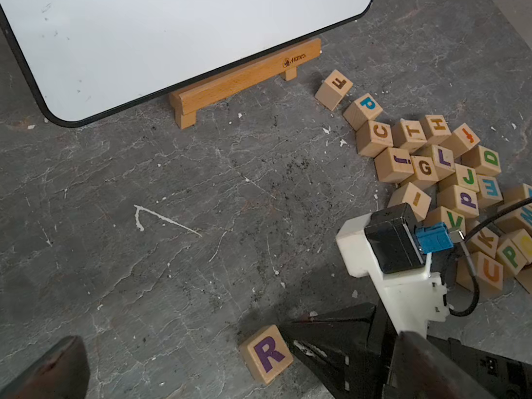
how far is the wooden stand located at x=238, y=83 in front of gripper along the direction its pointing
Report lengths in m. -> 0.278
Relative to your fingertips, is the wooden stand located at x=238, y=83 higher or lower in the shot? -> higher
